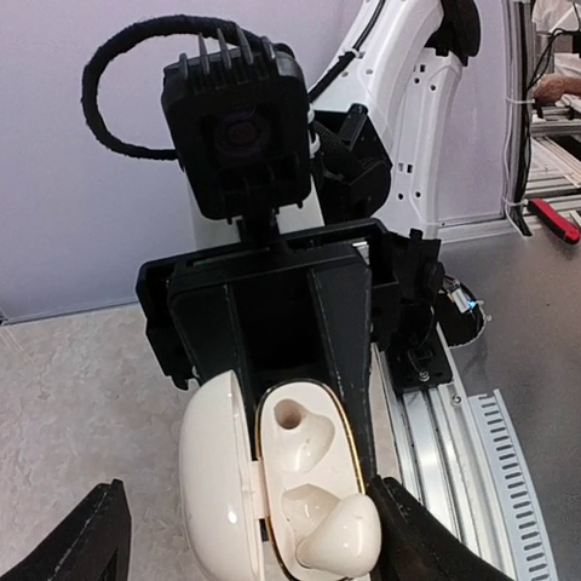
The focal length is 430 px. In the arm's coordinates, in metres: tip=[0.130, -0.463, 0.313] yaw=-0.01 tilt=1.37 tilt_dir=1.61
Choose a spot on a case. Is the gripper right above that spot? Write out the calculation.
Case: pixel (216, 485)
Going straight down, the gripper lands at: (245, 503)
Error right in the image ≈ -0.001 m
Error up in the image ≈ -0.005 m, after correcting for the viewing angle (in raw pixels, the point is above the landing spot)
Image right, in the arm's axes = (cos(yaw), sin(yaw)) = (cos(-0.01), sin(-0.01)) = (1.000, -0.010)
Image up, in the arm's axes = (-sin(yaw), cos(yaw)) = (0.010, 1.000)
Move = error right · image right + error up · image up = -0.001 · (1.000, -0.010) + (-0.005) · (0.010, 1.000) = (-0.001, -0.005) m
New position = tip + move = (0.130, -0.463) + (-0.001, -0.005) = (0.129, -0.468) m
Distance to move = √((-0.001)² + (-0.005)²) = 0.005 m
Lined up (within 0.02 m)? 0.005 < 0.02, so yes
